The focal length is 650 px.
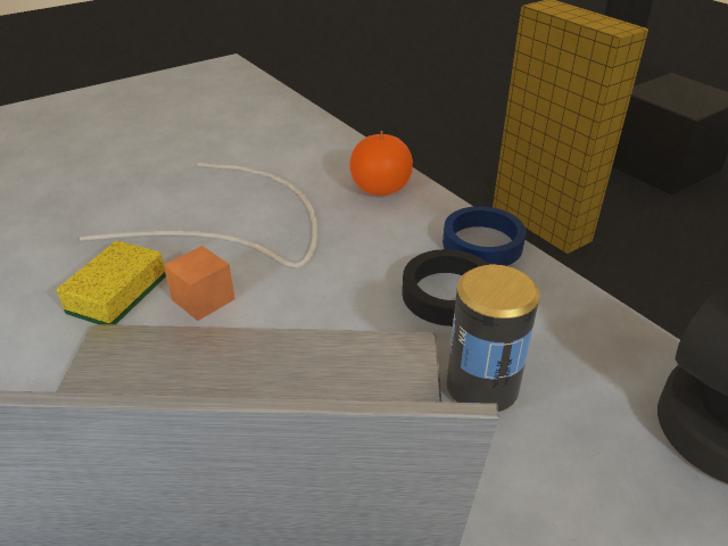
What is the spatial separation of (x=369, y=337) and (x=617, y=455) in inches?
9.60

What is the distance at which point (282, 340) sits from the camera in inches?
24.87

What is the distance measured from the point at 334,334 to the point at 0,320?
351 mm

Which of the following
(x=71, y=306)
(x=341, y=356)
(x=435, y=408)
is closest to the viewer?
(x=435, y=408)

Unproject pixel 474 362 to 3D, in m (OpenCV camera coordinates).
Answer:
(0.092, 0.074, 0.537)

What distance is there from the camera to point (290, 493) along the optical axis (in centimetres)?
37.2

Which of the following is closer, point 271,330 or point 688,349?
point 688,349

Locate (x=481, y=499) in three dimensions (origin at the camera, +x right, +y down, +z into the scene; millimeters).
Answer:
(92, 178, 508)

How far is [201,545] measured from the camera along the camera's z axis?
1.465 ft

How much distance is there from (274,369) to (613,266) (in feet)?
5.88

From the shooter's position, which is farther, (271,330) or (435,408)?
(271,330)

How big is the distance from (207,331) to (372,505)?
1.035 feet

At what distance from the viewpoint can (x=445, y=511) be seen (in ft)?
1.26

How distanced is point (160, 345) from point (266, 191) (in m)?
0.31

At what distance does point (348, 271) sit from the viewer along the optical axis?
73.7 cm

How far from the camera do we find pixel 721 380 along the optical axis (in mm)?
496

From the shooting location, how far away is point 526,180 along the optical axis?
2229 mm

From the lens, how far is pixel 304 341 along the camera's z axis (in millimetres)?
630

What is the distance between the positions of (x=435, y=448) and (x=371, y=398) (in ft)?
0.83

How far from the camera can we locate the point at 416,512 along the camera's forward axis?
388mm

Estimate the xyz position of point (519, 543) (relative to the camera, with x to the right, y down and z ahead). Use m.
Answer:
(0.115, 0.200, 0.480)

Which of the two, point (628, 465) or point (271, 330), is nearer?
point (628, 465)

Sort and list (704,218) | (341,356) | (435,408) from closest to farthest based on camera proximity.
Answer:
1. (435,408)
2. (341,356)
3. (704,218)
